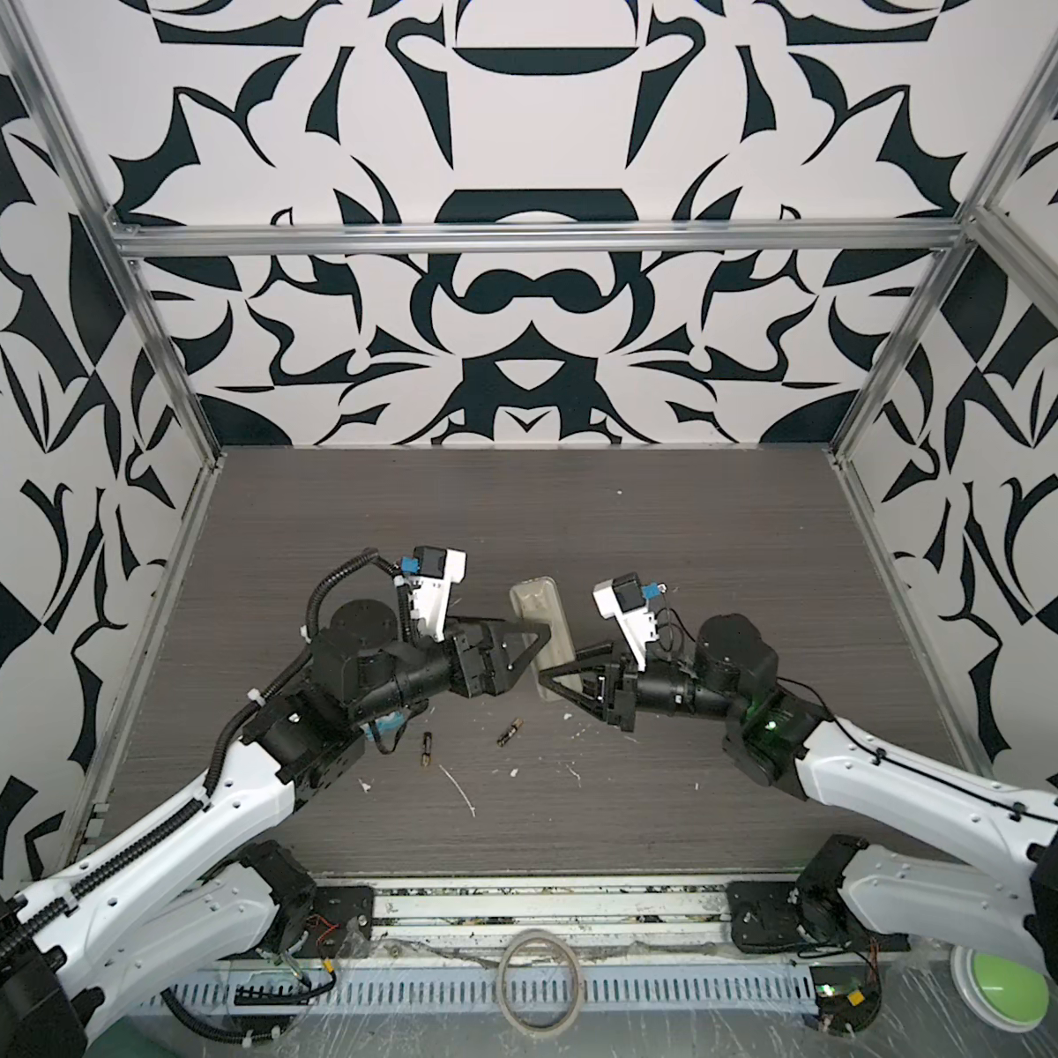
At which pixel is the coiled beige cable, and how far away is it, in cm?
(540, 932), 76.8 cm
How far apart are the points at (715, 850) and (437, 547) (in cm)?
51.5
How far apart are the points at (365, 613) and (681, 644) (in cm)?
30.9
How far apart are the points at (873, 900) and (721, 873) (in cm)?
20.8
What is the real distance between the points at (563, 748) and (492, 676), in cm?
33.1
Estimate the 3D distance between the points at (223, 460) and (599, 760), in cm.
84.4
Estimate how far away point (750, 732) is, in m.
0.625
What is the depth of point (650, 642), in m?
0.681
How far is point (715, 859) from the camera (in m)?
0.801
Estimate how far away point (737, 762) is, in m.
0.626
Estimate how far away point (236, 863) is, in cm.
64.7
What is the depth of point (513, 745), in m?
0.883
